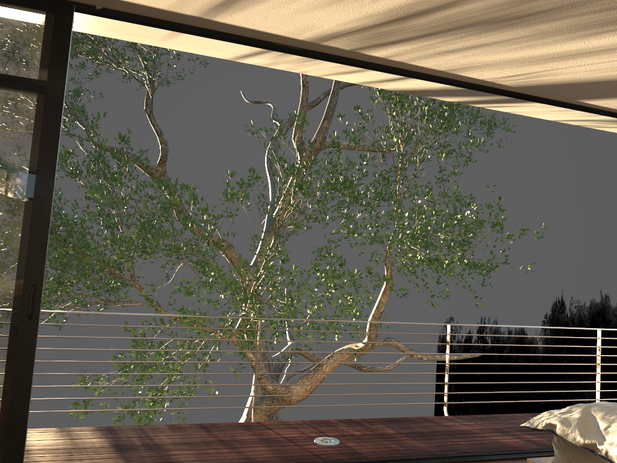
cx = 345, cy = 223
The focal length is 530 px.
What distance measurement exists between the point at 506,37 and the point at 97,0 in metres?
2.09

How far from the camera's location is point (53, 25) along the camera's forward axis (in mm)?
2784

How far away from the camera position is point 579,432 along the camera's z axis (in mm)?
2473

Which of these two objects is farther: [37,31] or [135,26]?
[135,26]

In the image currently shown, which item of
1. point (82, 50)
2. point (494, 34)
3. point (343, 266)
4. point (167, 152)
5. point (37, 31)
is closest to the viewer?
point (494, 34)

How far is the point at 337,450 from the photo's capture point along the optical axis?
3.46 metres

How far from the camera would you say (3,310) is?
263cm

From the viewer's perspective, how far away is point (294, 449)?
343 centimetres

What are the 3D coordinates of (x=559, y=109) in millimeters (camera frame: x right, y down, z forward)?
(1670, -891, 4160)

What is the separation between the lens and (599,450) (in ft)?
7.79

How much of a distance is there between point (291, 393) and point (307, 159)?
5023mm

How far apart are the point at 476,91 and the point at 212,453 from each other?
3.01m

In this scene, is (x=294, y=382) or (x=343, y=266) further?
(x=294, y=382)

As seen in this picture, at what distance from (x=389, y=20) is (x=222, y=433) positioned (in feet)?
9.36

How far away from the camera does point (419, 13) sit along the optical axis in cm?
239

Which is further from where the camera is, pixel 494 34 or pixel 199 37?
pixel 199 37

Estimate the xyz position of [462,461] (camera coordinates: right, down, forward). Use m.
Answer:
(0.74, 1.51, 3.39)

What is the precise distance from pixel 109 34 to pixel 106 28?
0.16 m

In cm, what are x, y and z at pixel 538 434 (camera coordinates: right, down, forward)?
(148, 163, 410)

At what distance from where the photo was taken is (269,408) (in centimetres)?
1136

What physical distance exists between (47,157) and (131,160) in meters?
5.87

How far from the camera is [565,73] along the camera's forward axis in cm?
309

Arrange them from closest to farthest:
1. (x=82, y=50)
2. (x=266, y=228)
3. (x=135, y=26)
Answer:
1. (x=135, y=26)
2. (x=82, y=50)
3. (x=266, y=228)
